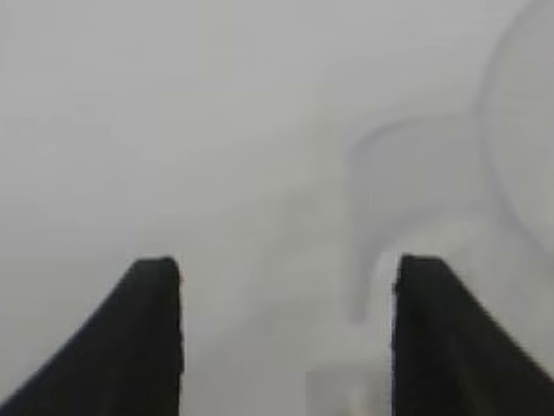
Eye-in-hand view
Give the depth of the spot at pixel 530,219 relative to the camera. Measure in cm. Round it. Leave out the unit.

22

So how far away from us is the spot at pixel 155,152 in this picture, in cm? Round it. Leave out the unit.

24

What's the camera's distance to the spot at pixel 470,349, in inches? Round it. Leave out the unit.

4

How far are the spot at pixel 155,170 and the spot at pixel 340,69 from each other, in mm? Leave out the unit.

56

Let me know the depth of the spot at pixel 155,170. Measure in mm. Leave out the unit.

234

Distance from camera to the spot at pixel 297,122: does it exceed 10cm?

yes

